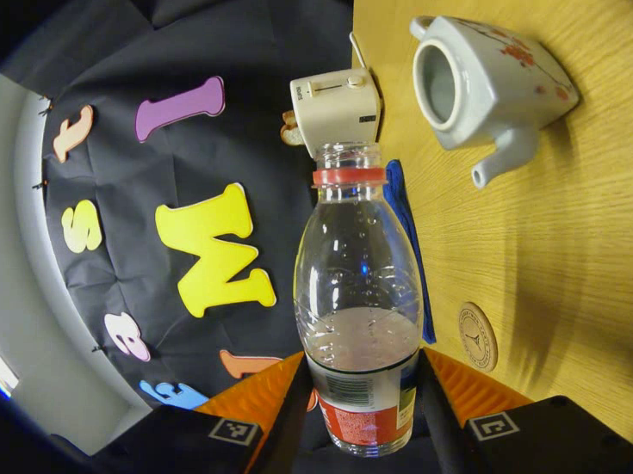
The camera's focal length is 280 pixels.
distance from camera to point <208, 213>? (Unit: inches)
Close to 27.4 inches.
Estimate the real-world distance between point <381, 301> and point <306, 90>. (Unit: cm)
Roughly 43.5 centimeters in a straight line.
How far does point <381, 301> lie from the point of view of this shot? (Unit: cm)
10.2 centimeters or so.
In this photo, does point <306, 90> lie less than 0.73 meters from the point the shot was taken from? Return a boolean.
True
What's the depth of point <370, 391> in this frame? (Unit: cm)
10.5 centimeters from the camera.
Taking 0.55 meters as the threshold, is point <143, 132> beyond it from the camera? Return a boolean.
True
